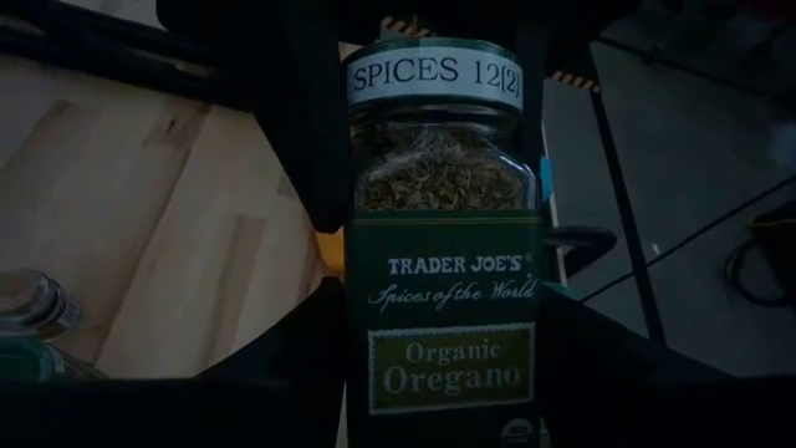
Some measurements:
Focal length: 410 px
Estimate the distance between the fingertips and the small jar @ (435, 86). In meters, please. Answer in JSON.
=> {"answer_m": 0.054}
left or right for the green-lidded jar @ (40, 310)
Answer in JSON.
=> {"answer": "left"}
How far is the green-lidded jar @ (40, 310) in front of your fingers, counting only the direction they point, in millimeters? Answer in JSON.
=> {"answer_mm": 139}
